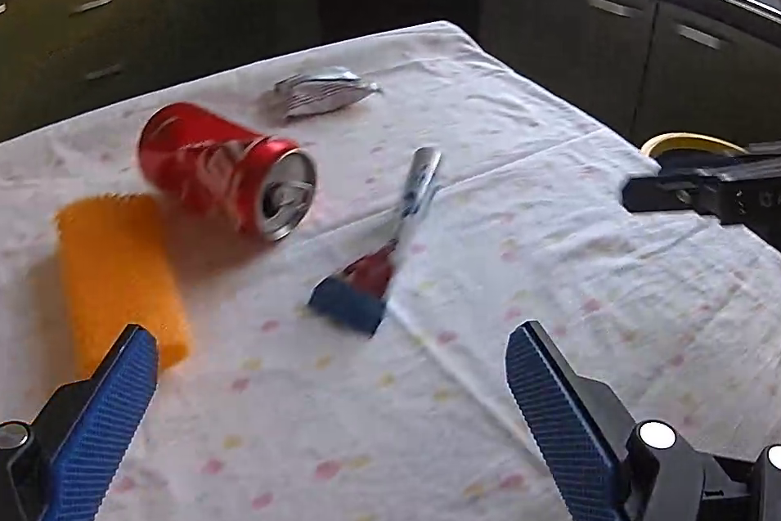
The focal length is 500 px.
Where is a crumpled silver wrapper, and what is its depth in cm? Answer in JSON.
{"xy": [319, 96], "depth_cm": 43.1}
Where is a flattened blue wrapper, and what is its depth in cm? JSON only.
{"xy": [379, 253], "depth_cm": 26.3}
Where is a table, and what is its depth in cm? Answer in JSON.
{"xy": [494, 481], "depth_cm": 17.8}
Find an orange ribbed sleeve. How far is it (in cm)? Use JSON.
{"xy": [122, 280], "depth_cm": 24.7}
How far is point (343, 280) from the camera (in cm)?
26.0
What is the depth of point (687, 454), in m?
0.06
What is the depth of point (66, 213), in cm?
29.3
